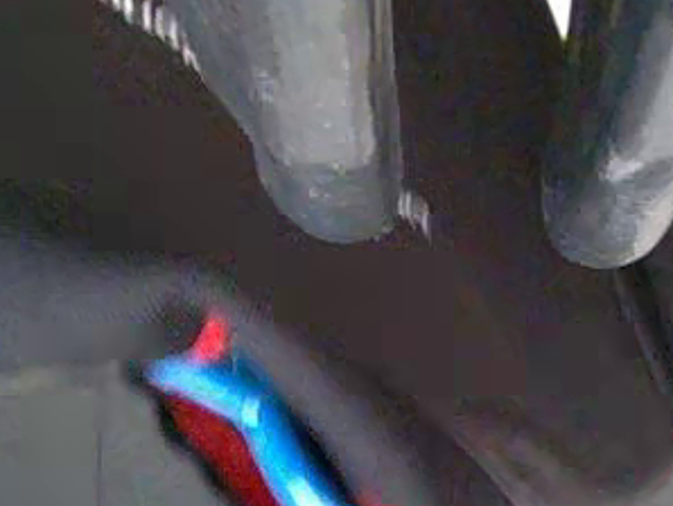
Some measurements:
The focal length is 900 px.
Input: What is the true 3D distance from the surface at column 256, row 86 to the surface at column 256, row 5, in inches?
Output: 0.3 inches.
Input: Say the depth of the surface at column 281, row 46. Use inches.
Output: 2.7 inches.
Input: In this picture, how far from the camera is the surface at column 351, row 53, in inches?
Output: 2.7 inches.
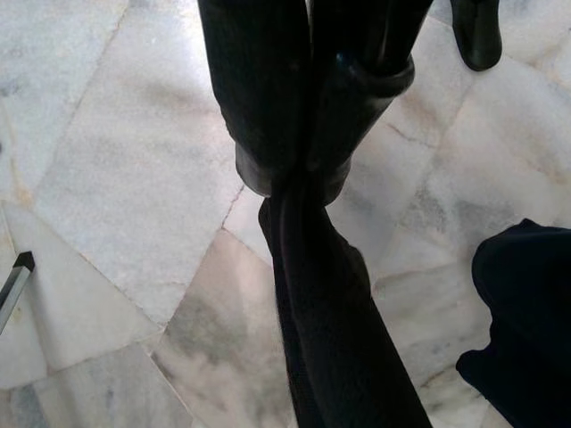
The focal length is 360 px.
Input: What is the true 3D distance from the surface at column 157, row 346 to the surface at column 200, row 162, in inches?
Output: 14.2 inches.
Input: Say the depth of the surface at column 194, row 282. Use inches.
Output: 26.1 inches.
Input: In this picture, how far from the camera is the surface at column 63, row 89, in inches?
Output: 24.5 inches.
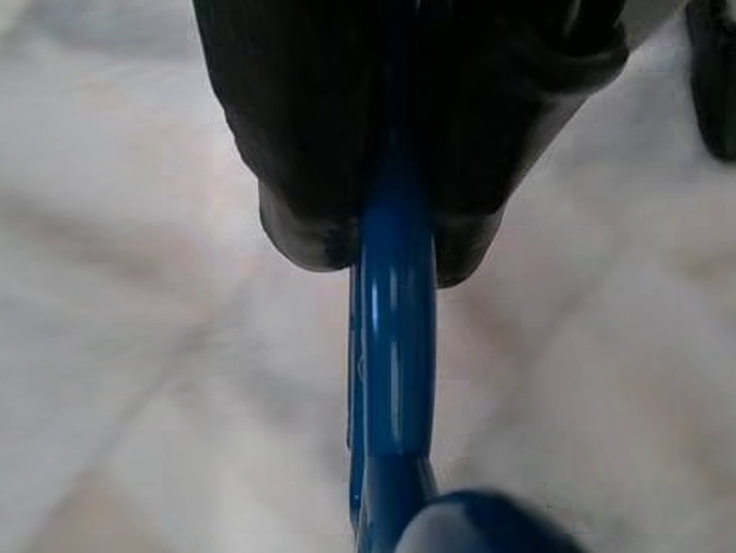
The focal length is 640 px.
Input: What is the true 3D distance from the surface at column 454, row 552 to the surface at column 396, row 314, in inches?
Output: 1.2 inches.
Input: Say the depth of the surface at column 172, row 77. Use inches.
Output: 24.8 inches.
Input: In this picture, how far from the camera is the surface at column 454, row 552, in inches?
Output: 2.0 inches.
